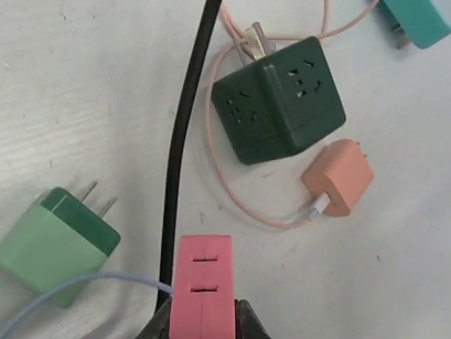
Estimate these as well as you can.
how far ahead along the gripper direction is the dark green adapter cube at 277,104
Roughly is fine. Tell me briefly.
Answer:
Looks like 0.13m.
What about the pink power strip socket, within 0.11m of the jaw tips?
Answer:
yes
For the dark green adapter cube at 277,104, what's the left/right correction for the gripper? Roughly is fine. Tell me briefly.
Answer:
About 0.03m to the right, I think.
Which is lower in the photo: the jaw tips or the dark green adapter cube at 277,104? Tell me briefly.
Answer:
The jaw tips are lower in the photo.
